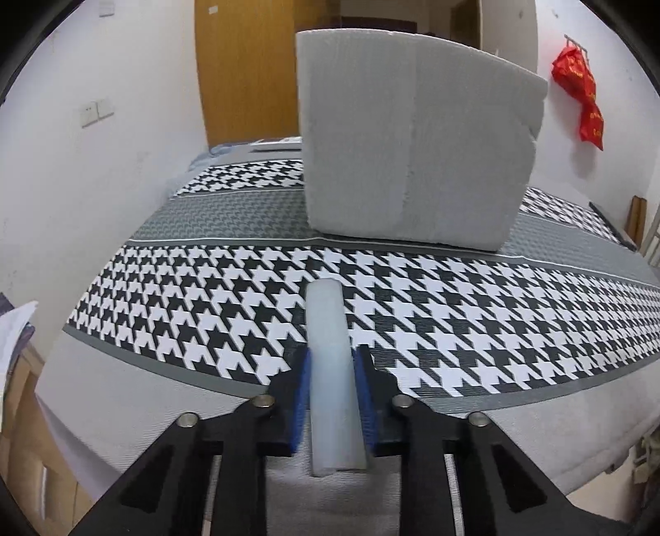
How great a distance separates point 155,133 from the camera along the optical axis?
0.779 metres

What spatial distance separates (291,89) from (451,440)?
1460 mm

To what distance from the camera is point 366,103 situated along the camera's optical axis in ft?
0.456

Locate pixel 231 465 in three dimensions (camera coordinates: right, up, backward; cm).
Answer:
(-2.6, -4.5, -4.9)

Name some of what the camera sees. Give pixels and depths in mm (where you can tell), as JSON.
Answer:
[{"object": "pale white soft cylinder", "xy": [330, 363]}, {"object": "houndstooth bedspread", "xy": [454, 330]}, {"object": "white foam box", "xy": [413, 136], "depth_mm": 154}, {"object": "red bag", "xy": [580, 95]}]

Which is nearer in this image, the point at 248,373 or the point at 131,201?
the point at 248,373

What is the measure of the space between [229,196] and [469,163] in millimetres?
243

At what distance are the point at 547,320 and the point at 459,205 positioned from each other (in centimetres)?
11.7

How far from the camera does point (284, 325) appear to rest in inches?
5.38

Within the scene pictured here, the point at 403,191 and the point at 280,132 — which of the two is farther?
the point at 280,132

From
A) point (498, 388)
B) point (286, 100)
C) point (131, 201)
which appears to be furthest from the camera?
point (286, 100)

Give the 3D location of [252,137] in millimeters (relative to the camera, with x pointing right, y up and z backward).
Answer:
(-462, 863, -1232)

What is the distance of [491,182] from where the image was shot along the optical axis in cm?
16.7

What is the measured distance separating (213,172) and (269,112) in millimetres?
1111

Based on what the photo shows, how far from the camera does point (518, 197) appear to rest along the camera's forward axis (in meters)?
0.169

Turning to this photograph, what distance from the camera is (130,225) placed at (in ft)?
2.576

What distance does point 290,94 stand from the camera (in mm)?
1039

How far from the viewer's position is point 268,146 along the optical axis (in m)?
0.410
